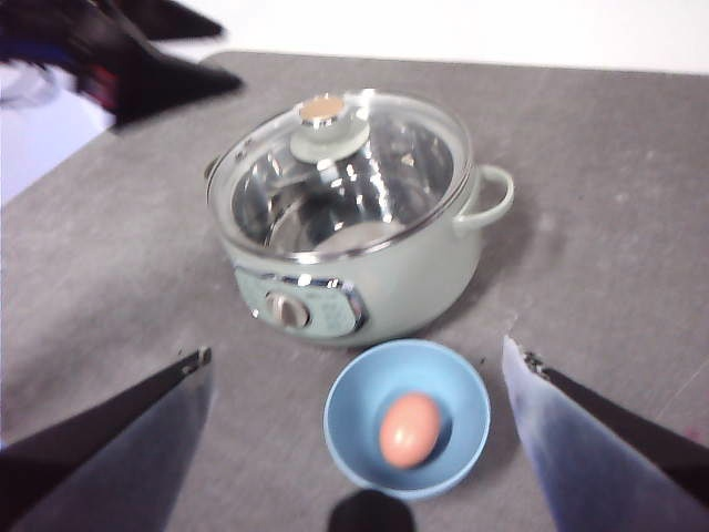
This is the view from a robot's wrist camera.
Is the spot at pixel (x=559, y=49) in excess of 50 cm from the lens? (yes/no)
yes
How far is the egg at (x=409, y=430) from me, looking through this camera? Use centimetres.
The depth is 36.7 cm.
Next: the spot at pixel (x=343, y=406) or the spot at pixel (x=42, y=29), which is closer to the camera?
The spot at pixel (x=42, y=29).
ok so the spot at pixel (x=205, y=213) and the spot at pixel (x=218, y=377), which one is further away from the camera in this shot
The spot at pixel (x=205, y=213) is further away.
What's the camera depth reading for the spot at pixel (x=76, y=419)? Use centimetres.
The spot at pixel (x=76, y=419) sits about 8.9 cm away.
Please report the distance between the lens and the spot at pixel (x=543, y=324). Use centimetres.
Estimated at 45.0 cm.
